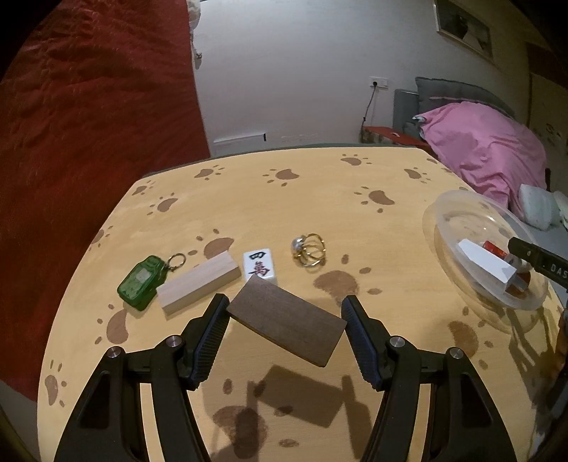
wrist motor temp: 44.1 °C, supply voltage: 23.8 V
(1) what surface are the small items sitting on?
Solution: A cream tabletop with paw prints
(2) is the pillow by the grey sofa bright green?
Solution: No, the pillow there is pink.
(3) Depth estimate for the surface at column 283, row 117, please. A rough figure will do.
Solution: About 145 cm.
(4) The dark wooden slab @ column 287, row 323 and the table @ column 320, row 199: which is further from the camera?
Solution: The table.
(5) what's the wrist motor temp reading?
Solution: The wrist motor is at 44.1 °C.
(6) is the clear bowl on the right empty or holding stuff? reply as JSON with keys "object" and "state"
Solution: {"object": "clear bowl", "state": "holding items"}
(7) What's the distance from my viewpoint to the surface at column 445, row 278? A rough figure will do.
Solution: About 20 cm.
